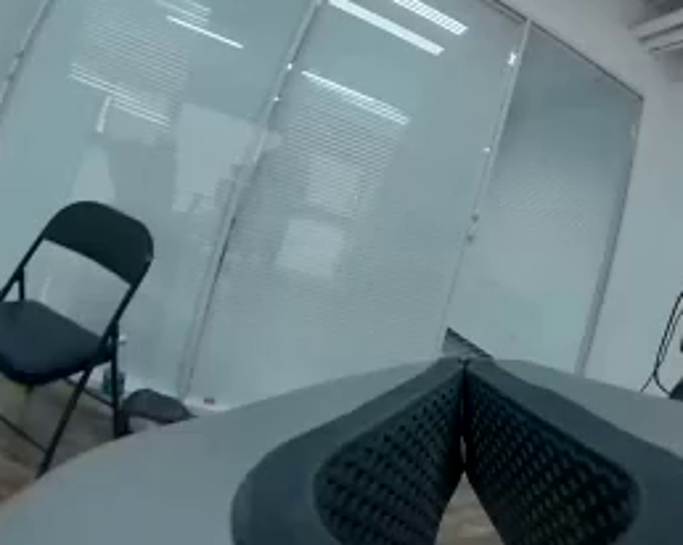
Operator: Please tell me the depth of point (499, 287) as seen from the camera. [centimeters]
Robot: 202.6 cm
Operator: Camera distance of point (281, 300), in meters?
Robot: 1.843 m
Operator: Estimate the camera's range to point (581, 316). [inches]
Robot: 86.1 in
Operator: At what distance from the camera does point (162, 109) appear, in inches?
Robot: 62.5 in
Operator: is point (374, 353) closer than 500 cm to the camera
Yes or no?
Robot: yes
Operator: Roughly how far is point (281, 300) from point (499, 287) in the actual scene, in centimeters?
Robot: 108.8 cm
